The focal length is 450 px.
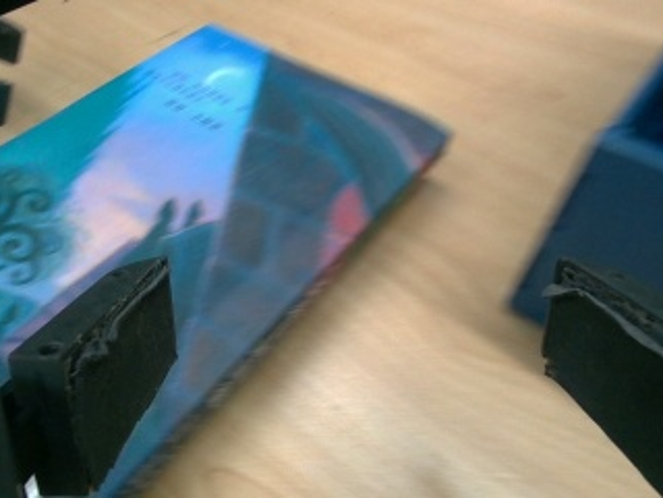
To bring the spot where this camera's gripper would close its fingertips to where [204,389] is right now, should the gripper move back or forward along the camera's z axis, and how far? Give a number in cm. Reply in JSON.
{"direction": "forward", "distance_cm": 3.1}

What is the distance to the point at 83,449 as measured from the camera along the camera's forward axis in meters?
0.061

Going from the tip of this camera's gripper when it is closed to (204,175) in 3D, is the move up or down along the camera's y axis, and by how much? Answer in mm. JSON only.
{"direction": "up", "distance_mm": 39}

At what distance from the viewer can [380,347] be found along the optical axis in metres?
0.185

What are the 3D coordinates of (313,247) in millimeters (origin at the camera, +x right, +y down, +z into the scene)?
(-7, 0, 175)

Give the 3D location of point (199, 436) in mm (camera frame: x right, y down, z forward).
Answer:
(-49, 69, 165)

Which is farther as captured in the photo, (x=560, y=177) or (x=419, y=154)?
(x=560, y=177)

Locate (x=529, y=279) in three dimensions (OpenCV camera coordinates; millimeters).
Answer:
(75, 11, 173)

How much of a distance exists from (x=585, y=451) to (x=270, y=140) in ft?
0.581

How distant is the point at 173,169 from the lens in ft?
0.655

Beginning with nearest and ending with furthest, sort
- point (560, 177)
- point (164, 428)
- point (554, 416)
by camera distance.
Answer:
point (164, 428) < point (554, 416) < point (560, 177)

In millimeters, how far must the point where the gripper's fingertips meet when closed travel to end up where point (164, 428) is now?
79

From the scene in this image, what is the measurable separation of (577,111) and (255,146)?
194 mm

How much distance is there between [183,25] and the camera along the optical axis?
35.0cm

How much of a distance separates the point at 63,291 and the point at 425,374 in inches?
5.55

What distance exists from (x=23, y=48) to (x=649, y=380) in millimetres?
429

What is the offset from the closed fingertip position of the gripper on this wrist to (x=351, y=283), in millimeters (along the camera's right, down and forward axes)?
(3, 9, 91)

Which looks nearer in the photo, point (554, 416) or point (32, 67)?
point (554, 416)

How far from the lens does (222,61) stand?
250 mm

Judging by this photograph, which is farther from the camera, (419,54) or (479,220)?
(419,54)

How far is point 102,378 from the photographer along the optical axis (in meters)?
0.066

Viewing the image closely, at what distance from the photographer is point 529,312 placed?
18.6 centimetres

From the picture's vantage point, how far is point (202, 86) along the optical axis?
23.7 centimetres

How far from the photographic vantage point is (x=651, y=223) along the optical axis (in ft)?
0.418

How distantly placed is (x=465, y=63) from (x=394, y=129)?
128 mm

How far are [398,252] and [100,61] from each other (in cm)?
26.6

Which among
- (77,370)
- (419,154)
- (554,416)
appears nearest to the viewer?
(77,370)
